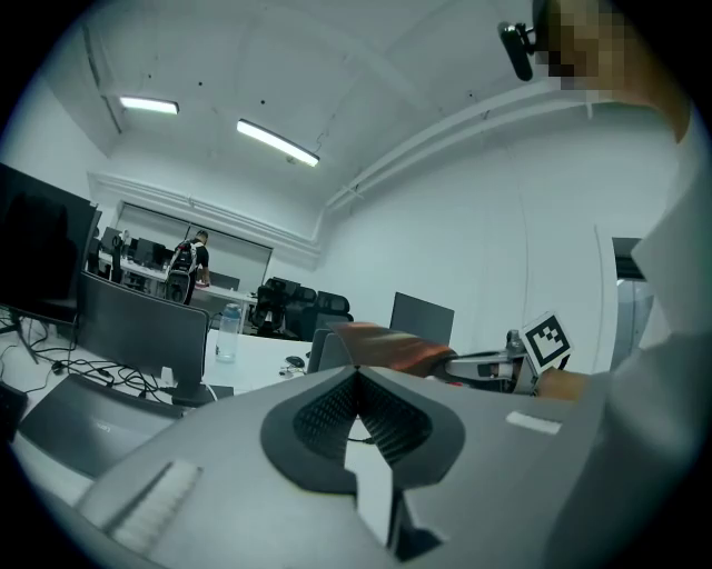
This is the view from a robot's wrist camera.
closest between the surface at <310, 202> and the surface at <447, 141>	the surface at <447, 141>
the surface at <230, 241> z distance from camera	2.83 meters
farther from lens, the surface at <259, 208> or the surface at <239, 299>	the surface at <259, 208>
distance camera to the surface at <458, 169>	1.40 meters
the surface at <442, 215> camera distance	1.49 meters
